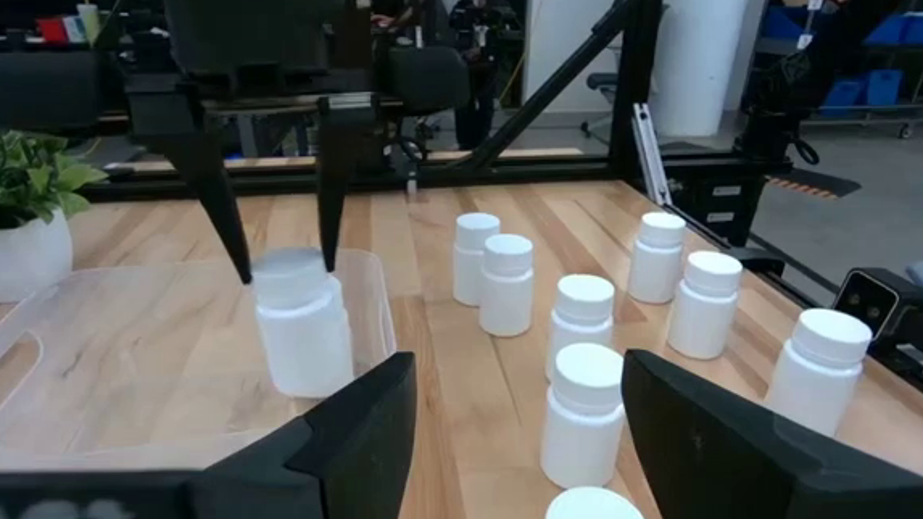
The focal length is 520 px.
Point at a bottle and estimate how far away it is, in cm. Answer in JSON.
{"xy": [707, 287], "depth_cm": 35.5}
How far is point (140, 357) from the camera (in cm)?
37.1
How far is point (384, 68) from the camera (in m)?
0.24
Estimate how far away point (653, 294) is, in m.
0.45
